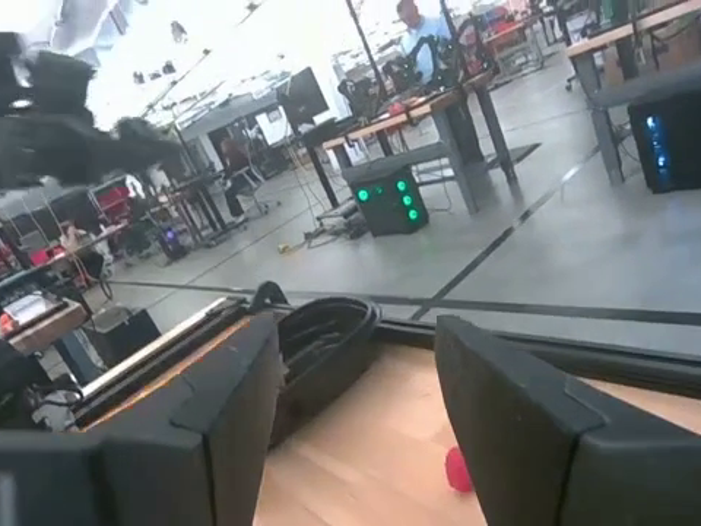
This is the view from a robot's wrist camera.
distance camera the surface at column 669, row 395
Round it. Tell me briefly.
Looks like 0.3m.
please estimate depth for the surface at column 457, row 250
Round it. Tell me briefly.
The surface at column 457, row 250 sits about 2.9m away.
The surface at column 508, row 300 is it farther from camera than the surface at column 606, row 363?
Yes.
